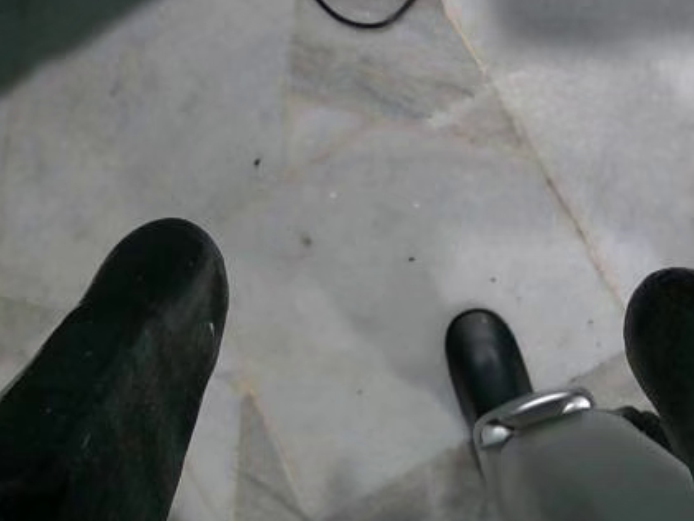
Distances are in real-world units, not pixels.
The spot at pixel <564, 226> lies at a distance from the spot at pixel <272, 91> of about 31.3 cm.
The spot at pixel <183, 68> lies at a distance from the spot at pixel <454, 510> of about 50.9 cm.
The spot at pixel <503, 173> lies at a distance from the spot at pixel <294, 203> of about 20.5 cm.
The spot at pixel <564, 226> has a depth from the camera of 62.4 cm.
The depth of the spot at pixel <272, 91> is 66.8 cm.
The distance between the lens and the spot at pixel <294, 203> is 66.6 cm.
